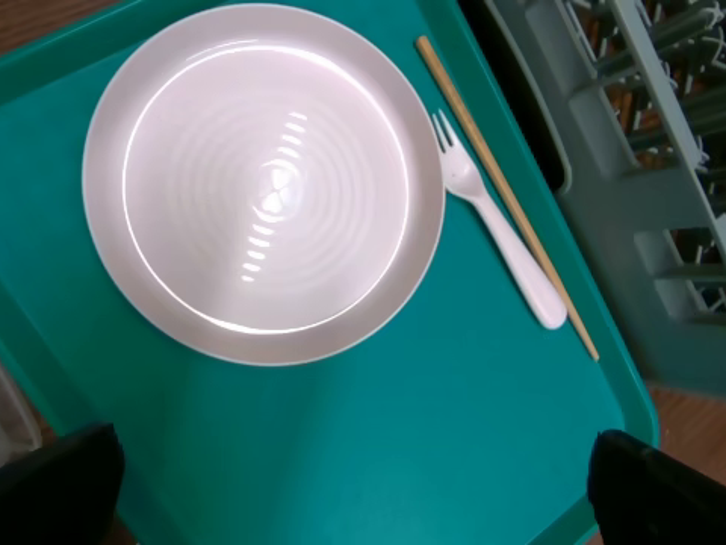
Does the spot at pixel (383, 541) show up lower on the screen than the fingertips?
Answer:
Yes.
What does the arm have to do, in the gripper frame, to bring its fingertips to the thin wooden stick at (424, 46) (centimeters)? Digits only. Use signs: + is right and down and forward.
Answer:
4.0, -6.6, 24.8
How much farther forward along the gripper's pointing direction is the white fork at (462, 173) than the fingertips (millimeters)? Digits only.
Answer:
223
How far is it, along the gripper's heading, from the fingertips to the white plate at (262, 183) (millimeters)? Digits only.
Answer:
191
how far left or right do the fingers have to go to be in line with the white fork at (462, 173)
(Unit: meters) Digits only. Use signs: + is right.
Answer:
0.064
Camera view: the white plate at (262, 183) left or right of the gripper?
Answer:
left
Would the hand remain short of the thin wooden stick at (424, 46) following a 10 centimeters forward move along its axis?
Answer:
Yes.
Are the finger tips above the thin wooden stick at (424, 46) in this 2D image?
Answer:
No.
